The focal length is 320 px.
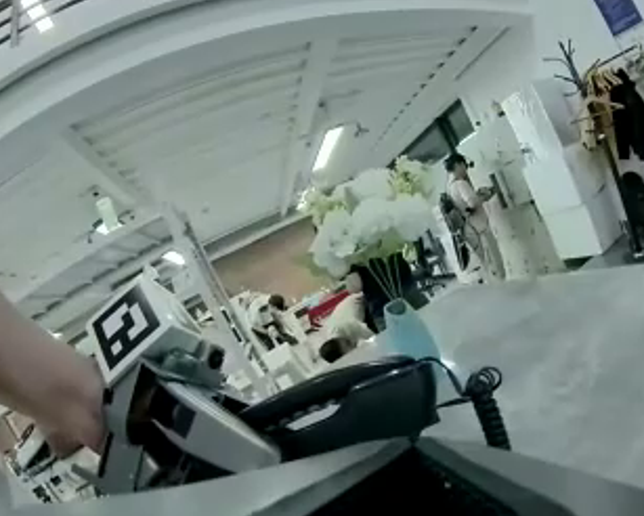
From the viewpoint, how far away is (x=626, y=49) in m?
1.38

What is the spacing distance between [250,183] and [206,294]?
2.81 metres

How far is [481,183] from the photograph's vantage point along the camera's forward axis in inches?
112.48

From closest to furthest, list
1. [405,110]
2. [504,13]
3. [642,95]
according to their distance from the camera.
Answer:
[642,95] → [504,13] → [405,110]

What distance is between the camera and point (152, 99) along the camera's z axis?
6.891 ft

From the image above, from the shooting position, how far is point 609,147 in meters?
1.56

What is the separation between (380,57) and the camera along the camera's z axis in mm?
2680

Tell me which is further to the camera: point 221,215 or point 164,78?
point 221,215

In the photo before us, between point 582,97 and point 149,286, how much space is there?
259.6 centimetres

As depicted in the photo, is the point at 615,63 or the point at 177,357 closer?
the point at 177,357

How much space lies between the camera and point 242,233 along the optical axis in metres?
4.29

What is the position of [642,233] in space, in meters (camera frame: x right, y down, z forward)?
(2.429, -0.228, 1.632)

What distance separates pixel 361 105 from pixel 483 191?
68.38 inches

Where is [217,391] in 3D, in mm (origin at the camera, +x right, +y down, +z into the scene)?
(-92, 109, 262)

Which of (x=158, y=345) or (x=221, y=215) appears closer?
(x=158, y=345)

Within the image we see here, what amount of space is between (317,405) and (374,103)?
12.531 feet

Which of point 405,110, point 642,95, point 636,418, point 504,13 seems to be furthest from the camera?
point 405,110

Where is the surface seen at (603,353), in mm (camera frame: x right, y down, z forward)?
(288, 102, 237)

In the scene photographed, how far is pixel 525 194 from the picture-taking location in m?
2.42

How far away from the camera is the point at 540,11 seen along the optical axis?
1881 mm

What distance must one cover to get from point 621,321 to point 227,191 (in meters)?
4.16

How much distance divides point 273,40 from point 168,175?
188.1 cm

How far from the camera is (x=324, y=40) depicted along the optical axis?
2.07 m
